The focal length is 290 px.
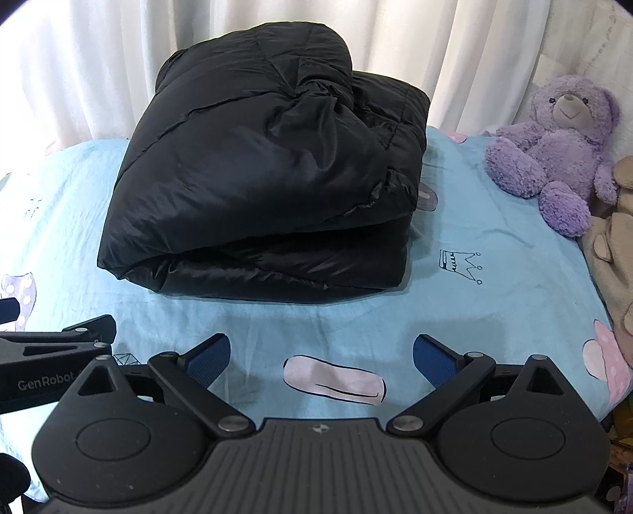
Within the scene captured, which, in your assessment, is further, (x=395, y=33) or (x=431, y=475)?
(x=395, y=33)

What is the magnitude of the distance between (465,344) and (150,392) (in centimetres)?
25.1

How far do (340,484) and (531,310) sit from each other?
1.080 ft

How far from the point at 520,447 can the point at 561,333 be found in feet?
1.067

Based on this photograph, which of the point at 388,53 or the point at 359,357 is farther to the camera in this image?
the point at 388,53

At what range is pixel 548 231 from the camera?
36.5 centimetres

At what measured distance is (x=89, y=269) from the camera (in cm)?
23.2

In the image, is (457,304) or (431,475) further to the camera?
(457,304)

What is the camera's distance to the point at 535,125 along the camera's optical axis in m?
0.410

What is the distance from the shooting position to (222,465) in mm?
44

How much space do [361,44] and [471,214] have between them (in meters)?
0.460

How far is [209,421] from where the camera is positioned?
0.058 m

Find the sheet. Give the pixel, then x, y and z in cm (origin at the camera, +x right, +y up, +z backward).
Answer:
(475,285), at (16.5, -1.2, -28.5)

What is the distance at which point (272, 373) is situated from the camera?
0.700 feet

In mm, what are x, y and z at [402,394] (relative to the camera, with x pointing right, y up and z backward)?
(64, -94, -212)

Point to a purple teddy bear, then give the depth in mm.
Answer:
(554, 150), 379 mm

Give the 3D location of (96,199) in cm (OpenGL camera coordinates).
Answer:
(-27.6, 9.2, -27.7)

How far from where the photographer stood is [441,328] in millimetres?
251

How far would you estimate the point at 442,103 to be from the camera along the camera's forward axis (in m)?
0.625

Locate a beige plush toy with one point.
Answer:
(613, 245)
